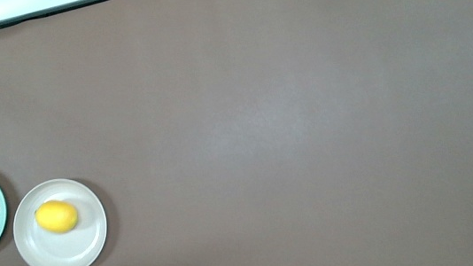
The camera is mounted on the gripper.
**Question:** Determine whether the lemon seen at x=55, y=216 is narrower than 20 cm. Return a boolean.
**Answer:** true

